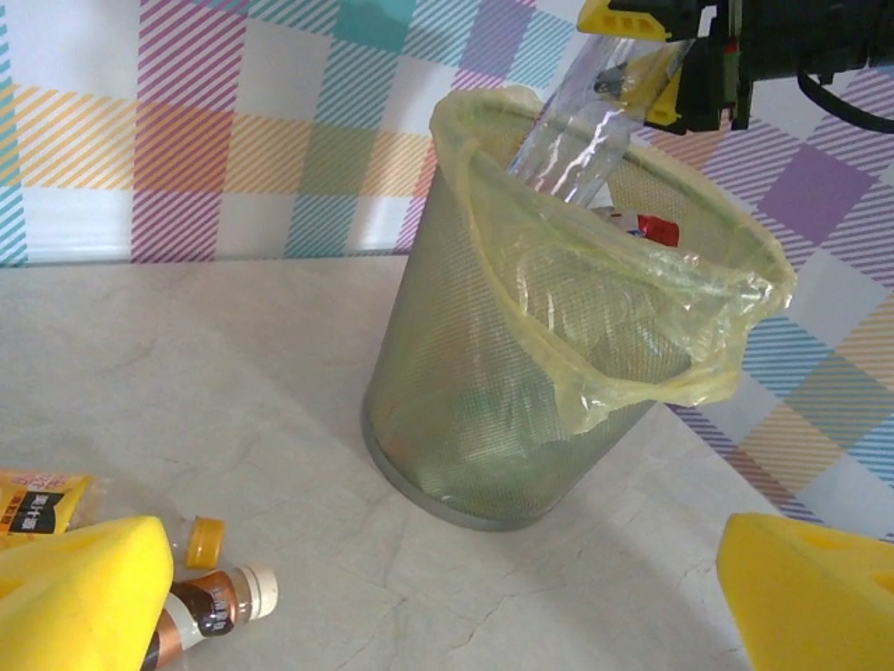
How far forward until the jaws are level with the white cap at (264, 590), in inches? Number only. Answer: 6.4
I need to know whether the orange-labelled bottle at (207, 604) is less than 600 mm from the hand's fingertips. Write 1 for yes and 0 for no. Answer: 1
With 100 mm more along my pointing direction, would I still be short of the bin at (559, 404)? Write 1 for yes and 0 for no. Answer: 1
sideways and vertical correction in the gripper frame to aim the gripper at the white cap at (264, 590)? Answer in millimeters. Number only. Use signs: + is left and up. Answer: 107, -212
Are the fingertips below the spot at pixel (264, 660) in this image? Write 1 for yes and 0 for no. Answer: 0
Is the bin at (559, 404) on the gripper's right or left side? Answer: right
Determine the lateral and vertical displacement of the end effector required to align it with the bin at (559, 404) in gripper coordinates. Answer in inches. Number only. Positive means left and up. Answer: -2.8, -4.3
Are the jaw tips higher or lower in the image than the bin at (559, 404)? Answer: lower
